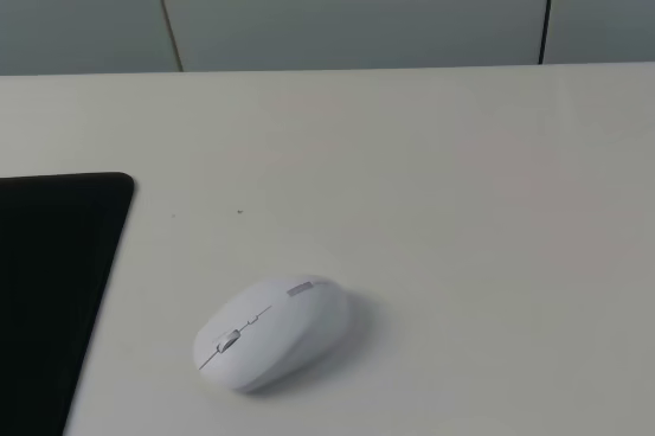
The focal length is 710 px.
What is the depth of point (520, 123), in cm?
59.6
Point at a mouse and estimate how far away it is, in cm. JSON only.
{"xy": [282, 322], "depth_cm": 42.3}
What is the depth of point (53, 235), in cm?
52.9
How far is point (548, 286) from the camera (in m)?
0.479
